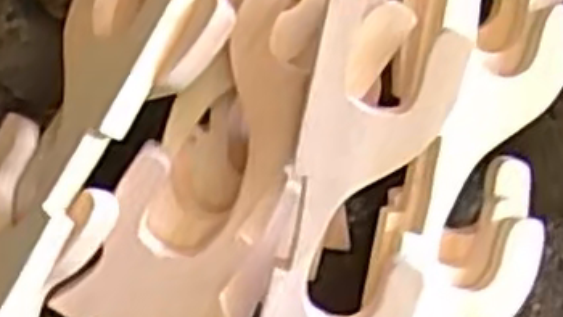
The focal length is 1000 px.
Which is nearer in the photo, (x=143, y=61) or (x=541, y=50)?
(x=143, y=61)

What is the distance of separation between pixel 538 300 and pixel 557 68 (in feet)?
0.486

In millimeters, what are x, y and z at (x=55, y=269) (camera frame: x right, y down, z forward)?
(-113, 55, 494)

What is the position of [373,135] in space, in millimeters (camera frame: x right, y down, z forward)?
(42, -10, 461)

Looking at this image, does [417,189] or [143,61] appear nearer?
[143,61]

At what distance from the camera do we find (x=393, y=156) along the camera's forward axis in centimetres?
46.0

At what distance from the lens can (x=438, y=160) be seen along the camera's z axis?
51.5 cm

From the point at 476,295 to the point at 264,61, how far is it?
17.4 centimetres

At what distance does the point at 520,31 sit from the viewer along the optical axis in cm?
52.6

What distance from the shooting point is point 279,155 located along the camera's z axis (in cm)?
48.6

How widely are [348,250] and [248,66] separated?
0.150 m

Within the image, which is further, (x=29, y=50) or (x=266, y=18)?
(x=29, y=50)

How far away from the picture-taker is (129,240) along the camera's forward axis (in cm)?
49.2

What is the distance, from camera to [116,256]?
0.496 meters

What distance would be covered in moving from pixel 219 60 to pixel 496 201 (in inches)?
6.96

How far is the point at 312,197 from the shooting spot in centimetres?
47.0

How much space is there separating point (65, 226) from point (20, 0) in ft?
0.434

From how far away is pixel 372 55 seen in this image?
45.9cm

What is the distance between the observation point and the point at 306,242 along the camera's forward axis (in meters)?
0.477

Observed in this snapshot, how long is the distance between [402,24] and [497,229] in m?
0.137

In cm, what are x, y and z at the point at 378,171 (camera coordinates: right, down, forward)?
(4.4, 0.6, 46.3)
